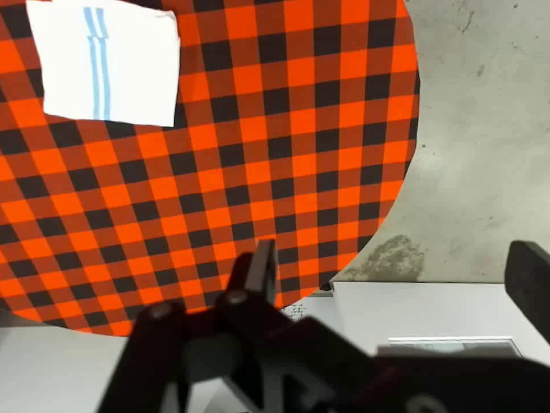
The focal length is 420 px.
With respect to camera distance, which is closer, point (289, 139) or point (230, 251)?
point (289, 139)

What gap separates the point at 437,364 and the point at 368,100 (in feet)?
1.997

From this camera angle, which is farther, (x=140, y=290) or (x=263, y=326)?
(x=140, y=290)

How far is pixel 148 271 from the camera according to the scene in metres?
0.821

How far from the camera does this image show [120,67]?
571 millimetres

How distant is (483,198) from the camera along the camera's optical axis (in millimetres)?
1624

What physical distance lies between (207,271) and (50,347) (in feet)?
4.335

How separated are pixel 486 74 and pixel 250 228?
1.048 m

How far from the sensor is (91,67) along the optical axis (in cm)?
56.9

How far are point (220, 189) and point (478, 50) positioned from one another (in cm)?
104.5

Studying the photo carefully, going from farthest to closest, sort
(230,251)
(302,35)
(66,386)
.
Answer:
(66,386) > (230,251) > (302,35)

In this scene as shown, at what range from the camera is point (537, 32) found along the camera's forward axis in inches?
49.86

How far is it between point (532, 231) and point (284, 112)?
1572 mm

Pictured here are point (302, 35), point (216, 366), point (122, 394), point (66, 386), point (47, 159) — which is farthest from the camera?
point (66, 386)

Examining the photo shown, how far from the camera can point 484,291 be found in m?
1.867

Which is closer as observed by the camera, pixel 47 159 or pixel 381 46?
pixel 381 46

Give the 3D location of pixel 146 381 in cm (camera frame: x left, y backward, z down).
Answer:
(2.6, -8.8, 3.6)

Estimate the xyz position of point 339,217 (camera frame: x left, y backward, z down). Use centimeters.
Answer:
(-12.1, -77.9, 2.1)

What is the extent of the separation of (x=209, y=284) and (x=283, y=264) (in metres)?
0.152

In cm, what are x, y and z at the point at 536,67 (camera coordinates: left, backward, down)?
(-86.7, -132.8, -46.0)

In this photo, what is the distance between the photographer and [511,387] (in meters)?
0.084

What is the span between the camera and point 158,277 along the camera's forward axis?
2.730 feet

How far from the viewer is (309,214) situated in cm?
77.1
